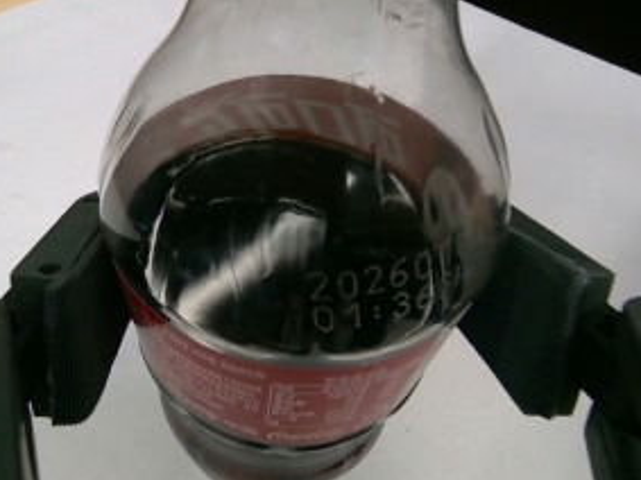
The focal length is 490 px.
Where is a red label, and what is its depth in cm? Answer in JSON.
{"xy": [277, 404], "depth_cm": 7.5}
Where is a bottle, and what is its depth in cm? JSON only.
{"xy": [306, 173], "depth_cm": 6.6}
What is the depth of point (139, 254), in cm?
7.5
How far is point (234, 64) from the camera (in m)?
0.067
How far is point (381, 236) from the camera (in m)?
0.067
